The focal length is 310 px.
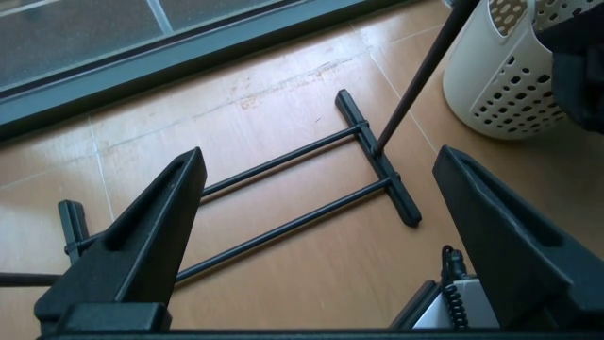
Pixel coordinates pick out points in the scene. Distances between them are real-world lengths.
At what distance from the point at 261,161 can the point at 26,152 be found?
0.63 meters

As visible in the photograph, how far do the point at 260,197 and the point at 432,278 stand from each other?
1.476 feet

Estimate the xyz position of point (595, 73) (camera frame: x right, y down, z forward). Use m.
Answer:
(0.473, -0.154, 0.484)

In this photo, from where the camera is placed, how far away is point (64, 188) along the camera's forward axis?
0.77 metres

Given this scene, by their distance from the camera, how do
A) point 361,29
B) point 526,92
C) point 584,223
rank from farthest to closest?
point 361,29, point 584,223, point 526,92

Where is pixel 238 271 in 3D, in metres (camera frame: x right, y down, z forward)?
(-0.140, 0.235, 0.712)

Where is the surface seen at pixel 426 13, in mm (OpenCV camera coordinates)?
(416, -511, 995)

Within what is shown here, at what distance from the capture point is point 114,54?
832 millimetres

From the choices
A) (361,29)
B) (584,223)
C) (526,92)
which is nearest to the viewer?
(526,92)

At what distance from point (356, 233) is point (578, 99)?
1.590 ft

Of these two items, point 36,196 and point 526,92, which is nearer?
point 526,92

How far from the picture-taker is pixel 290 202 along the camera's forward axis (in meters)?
0.77

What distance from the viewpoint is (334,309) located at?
68.7 centimetres

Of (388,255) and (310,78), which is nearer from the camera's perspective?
(388,255)

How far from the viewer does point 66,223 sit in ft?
2.31

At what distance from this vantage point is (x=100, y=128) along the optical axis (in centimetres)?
83.2

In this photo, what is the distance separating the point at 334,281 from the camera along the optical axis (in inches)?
27.83

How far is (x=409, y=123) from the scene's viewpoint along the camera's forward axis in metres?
0.85

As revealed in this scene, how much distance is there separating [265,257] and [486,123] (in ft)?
2.12

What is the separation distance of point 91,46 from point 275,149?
54.7 cm

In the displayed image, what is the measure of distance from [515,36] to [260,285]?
71.7 centimetres

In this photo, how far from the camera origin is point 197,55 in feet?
2.79

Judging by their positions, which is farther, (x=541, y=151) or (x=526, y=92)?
(x=541, y=151)
